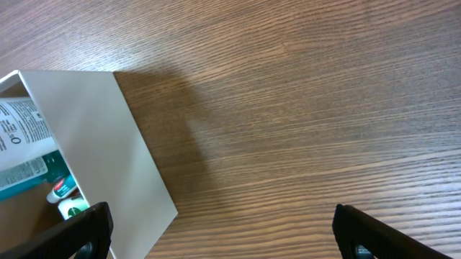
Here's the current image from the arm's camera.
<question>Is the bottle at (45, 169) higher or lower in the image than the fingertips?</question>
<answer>Higher.</answer>
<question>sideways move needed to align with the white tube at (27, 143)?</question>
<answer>Left: 16 cm.</answer>
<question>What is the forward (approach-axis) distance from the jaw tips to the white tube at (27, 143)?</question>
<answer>About 9 cm.</answer>
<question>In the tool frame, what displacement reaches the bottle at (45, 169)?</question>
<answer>Left: 21 cm / down: 8 cm / forward: 14 cm.</answer>
